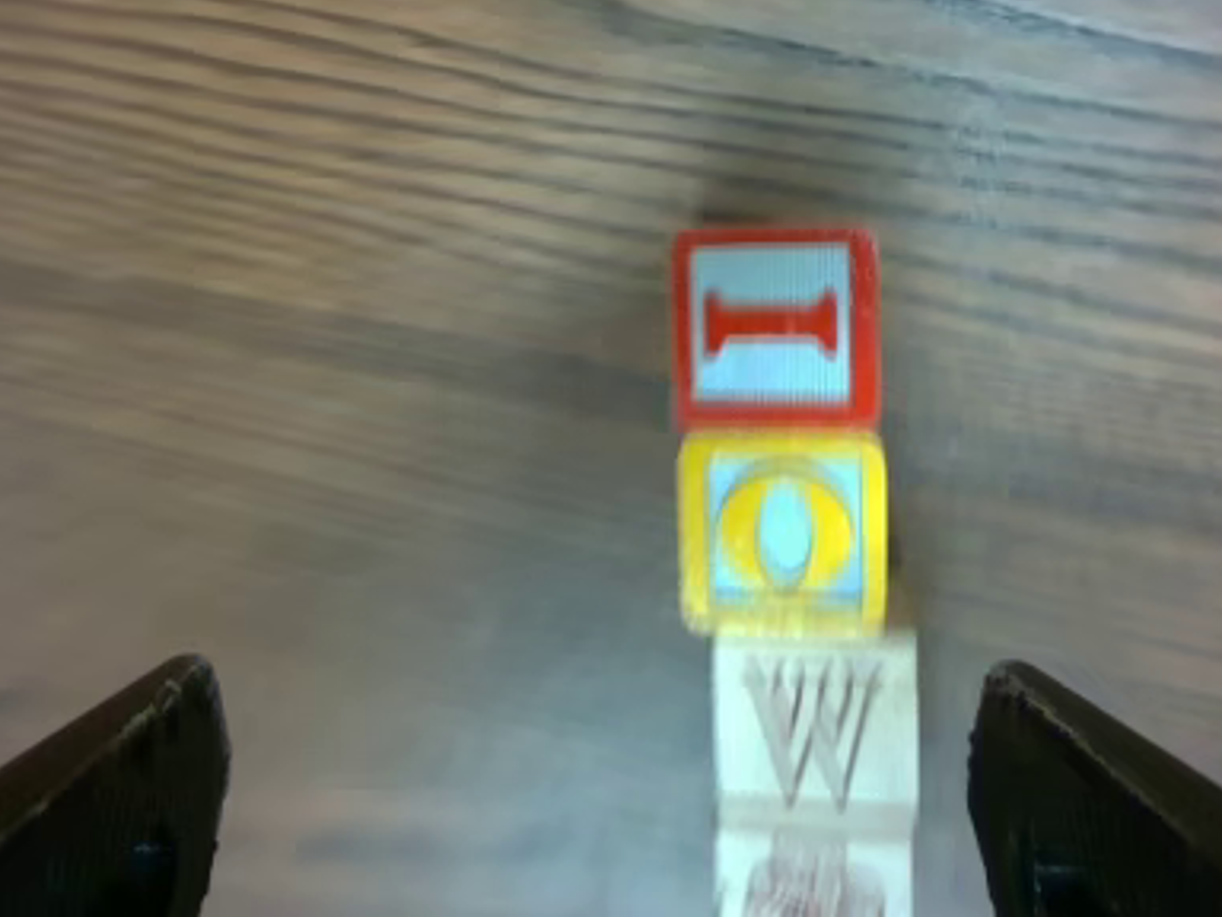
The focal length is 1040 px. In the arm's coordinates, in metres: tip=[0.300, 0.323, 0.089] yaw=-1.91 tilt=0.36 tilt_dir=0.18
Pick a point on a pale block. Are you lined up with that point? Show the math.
Pale block: at (816, 695)
Where the gripper would land: (672, 521)
Offset right in the image ≈ 0.023 m
Offset up in the image ≈ -0.026 m
Image right, in the arm's axes = (cos(yaw), sin(yaw)) = (cos(-1.91), sin(-1.91)) = (-0.333, -0.943)
Image up, in the arm's axes = (-sin(yaw), cos(yaw)) = (0.943, -0.333)
Move = offset right × image right + offset up × image up = 0.023 × (-0.333, -0.943) + (-0.026) × (0.943, -0.333) = (-0.032, -0.013) m
Target = tip + move = (0.300, 0.323) + (-0.032, -0.013) = (0.268, 0.310) m
Length of the move = √((-0.032)² + (-0.013)²) = 0.035 m
Lined up (within 0.02 m)? 0.035 ≥ 0.02, so no
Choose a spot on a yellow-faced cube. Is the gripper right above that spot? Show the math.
Yellow-faced cube: at (781, 488)
Where the gripper would land: (672, 521)
Offset right in the image ≈ 0.016 m
Offset up in the image ≈ 0.007 m
Image right, in the arm's axes = (cos(yaw), sin(yaw)) = (cos(-1.91), sin(-1.91)) = (-0.333, -0.943)
Image up, in the arm's axes = (-sin(yaw), cos(yaw)) = (0.943, -0.333)
Move = offset right × image right + offset up × image up = 0.016 × (-0.333, -0.943) + 0.007 × (0.943, -0.333) = (0.001, -0.017) m
Target = tip + move = (0.300, 0.323) + (0.001, -0.017) = (0.301, 0.306) m
Length of the move = √(0.001² + (-0.017)²) = 0.017 m
Lined up (within 0.02 m)? 0.017 < 0.02, so yes
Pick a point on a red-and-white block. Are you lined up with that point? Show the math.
Red-and-white block: at (774, 284)
Where the gripper would land: (672, 521)
Offset right in the image ≈ 0.015 m
Offset up in the image ≈ 0.037 m
Image right, in the arm's axes = (cos(yaw), sin(yaw)) = (cos(-1.91), sin(-1.91)) = (-0.333, -0.943)
Image up, in the arm's axes = (-sin(yaw), cos(yaw)) = (0.943, -0.333)
Move = offset right × image right + offset up × image up = 0.015 × (-0.333, -0.943) + 0.037 × (0.943, -0.333) = (0.030, -0.026) m
Target = tip + move = (0.300, 0.323) + (0.030, -0.026) = (0.330, 0.297) m
Length of the move = √(0.030² + (-0.026)²) = 0.040 m
Lined up (within 0.02 m)? 0.040 ≥ 0.02, so no
